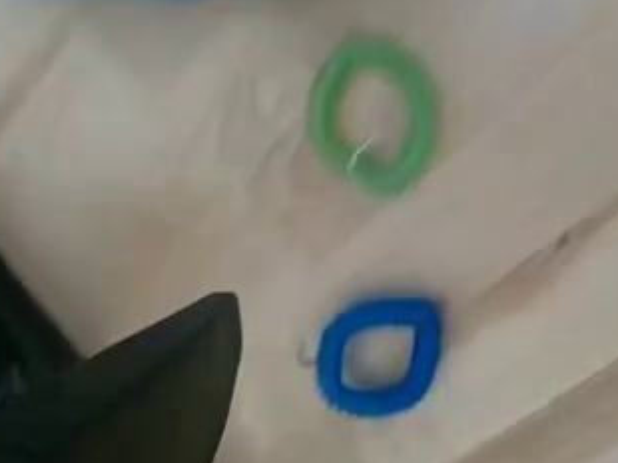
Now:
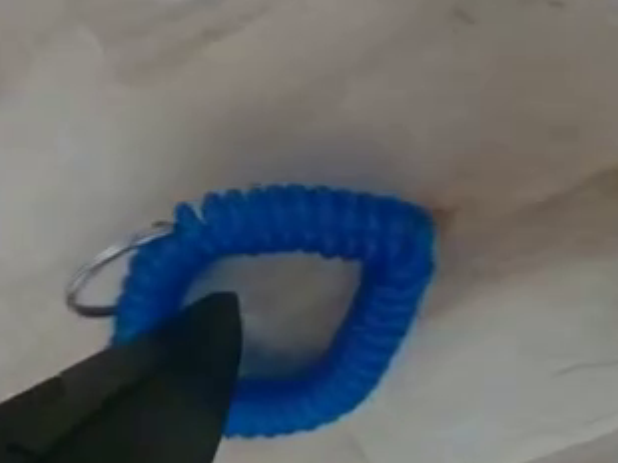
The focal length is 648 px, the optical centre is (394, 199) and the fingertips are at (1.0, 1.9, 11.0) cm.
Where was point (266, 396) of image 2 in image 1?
[381, 395]
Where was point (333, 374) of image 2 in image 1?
[410, 381]
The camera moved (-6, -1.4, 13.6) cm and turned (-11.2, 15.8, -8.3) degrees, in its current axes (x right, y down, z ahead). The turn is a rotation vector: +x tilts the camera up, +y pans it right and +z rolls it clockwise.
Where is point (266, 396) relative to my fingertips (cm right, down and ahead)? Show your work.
Same point in image 1: (381, 395)
Lens distortion: small
Corrected for the turn = (381, 395) rotated by (11.2, -15.8, 8.3) degrees = (181, 252)
Disparity in y = 252 - 396 = -144 px
Pixels from centre = 252 - 199 = 53 px
Depth = (focal length * move down - pixels from centre * move ahead) / disparity = (648 * (-1.4) - 53 * 13.6) / (-144) = (-907.2 - 720.8) / (-144) = -1628 / (-144) = 11.3 cm
Right of the camera = (x - centre x) * depth / focal length = (266 - 394) * 11.3 / 648 = -2.2 cm
Down from the camera = (y - centre y) * depth / focal length = (396 - 199) * 11.3 / 648 = 3.4 cm
Offset = (right, down, depth) - fingertips = (-2.2, 3.4, 11.3) - (1.0, 1.9, 11.0) = (-3.2, 1.5, 0.3) cm
Between the fingers? maybe
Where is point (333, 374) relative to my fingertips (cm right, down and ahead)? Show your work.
Same point in image 1: (410, 381)
Lens distortion: small
Corrected for the turn = (410, 381) rotated by (11.2, -15.8, 8.3) degrees = (213, 241)
Disparity in y = 241 - 374 = -133 px
Pixels from centre = 241 - 199 = 42 px
Depth = (focal length * move down - pixels from centre * move ahead) / disparity = (648 * (-1.4) - 42 * 13.6) / (-133) = (-907.2 - 571.2) / (-133) = -1478.4 / (-133) = 11.1 cm
Right of the camera = (x - centre x) * depth / focal length = (333 - 394) * 11.1 / 648 = -1.0 cm
Down from the camera = (y - centre y) * depth / focal length = (374 - 199) * 11.1 / 648 = 3.0 cm
Offset = (right, down, depth) - fingertips = (-1.0, 3.0, 11.1) - (1.0, 1.9, 11.0) = (-2.0, 1.1, 0.1) cm
Between the fingers? maybe
